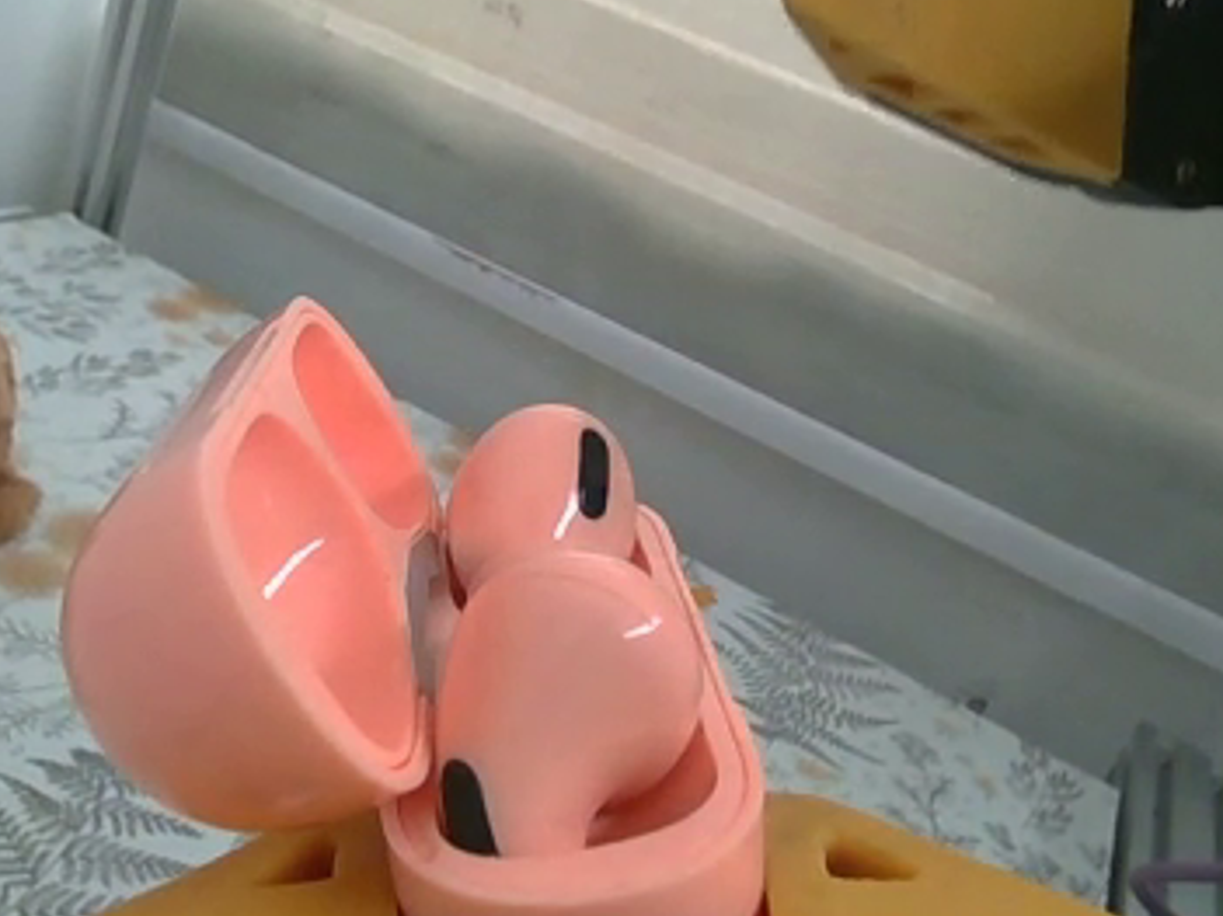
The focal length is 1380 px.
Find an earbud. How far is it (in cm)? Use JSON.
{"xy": [573, 673], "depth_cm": 7.4}
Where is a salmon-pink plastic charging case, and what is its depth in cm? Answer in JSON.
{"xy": [242, 607], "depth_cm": 6.9}
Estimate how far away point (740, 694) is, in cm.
62.9
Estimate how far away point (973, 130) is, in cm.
19.7
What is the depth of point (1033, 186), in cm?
75.2
